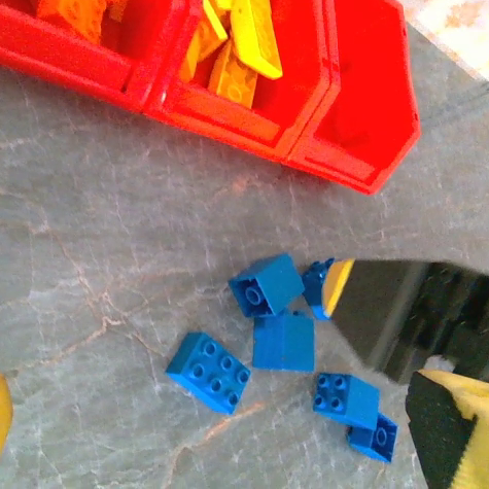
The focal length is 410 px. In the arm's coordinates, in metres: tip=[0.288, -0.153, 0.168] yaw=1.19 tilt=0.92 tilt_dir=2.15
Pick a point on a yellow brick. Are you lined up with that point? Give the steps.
Yellow brick: pixel (252, 30)
Spot straight below the gripper: (34, 369)
Error right in the picture ≈ 0.118 m
Error up in the picture ≈ 0.237 m
Picture right, in the arm's axes = (cos(yaw), sin(yaw)) = (cos(1.19), sin(1.19)) = (0.372, 0.928)
Picture up, in the arm's axes = (-sin(yaw), cos(yaw)) = (-0.928, 0.372)
Move = error right · picture right + error up · picture up = 0.118 · (0.372, 0.928) + 0.237 · (-0.928, 0.372) = (-0.176, 0.198) m
Target = tip + move = (0.288, -0.153) + (-0.176, 0.198) = (0.112, 0.045) m
Distance to move = √((-0.176)² + 0.198²) = 0.265 m
Lined up (within 0.02 m)? 0.265 ≥ 0.02, so no
